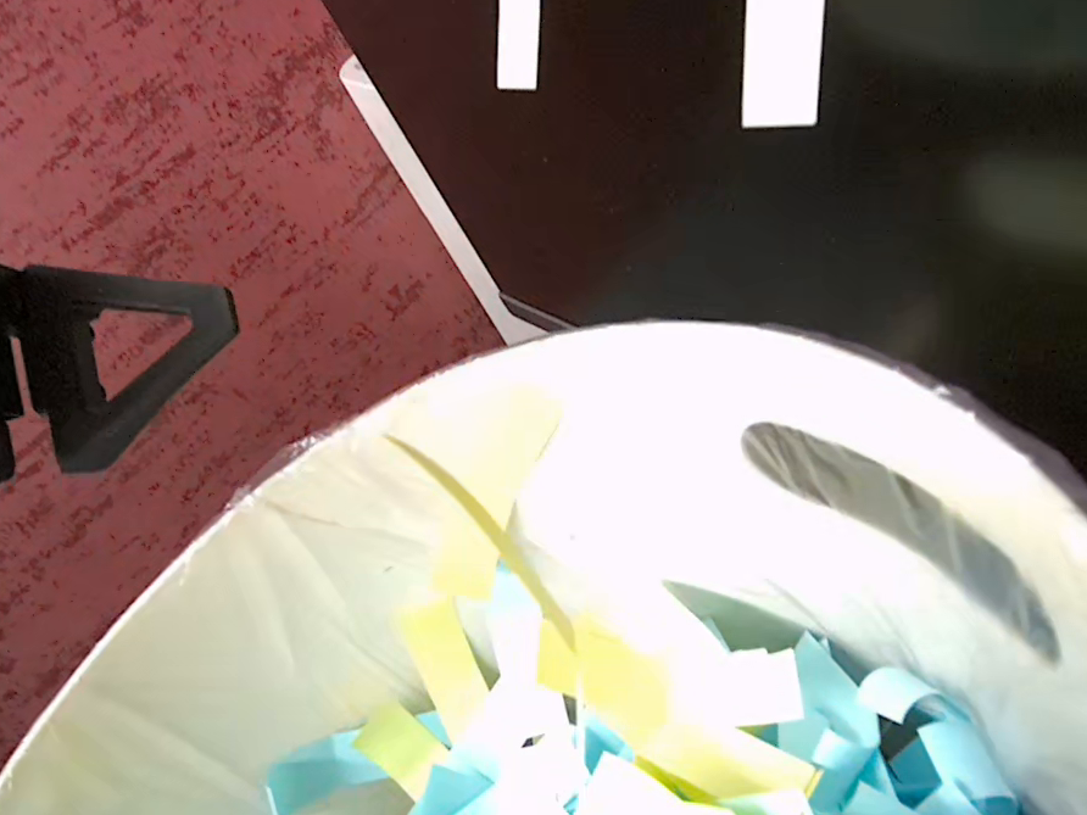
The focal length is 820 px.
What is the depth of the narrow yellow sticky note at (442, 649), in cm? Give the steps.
Physical span ≈ 4.2 cm
Edge pixels: (421, 605), (474, 716)
Span in the image = √((474 − 421)² + (716 − 605)²) = 123 px
Depth = focal length × physical span / span in the image = 820 × 4.2 / 123 = 28.0 cm
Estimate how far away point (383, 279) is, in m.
0.750
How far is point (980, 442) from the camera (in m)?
0.141
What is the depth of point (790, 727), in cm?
22.2
